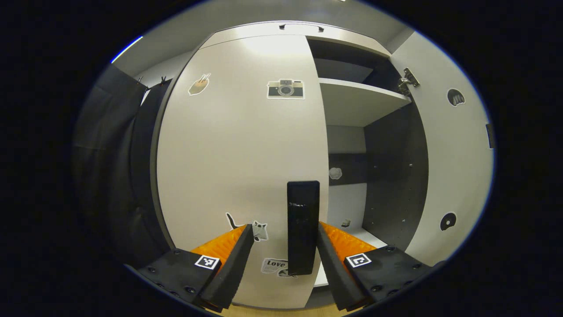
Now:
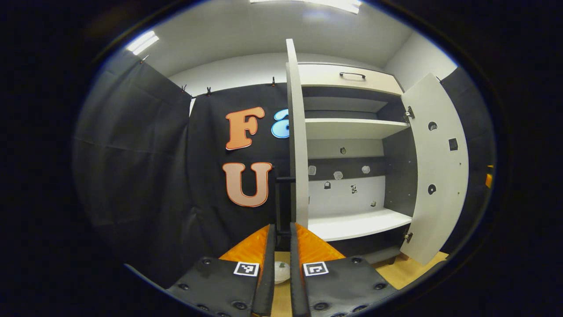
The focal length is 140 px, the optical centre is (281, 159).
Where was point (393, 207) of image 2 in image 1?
[376, 231]
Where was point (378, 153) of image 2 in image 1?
[355, 148]
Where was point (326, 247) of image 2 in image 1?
on the gripper
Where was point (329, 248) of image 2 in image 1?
on the gripper
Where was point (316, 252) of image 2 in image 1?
on the gripper
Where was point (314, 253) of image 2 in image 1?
on the gripper
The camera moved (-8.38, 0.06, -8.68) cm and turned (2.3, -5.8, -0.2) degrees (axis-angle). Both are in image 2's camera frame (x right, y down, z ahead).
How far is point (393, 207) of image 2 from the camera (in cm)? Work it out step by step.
Same point in image 1: (376, 231)
Lens distortion: too large to triangulate
Estimated depth ~ 19.6 cm
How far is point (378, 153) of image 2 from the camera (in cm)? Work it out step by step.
Same point in image 1: (355, 148)
Lens distortion: too large to triangulate
Estimated depth ~ 23.4 cm
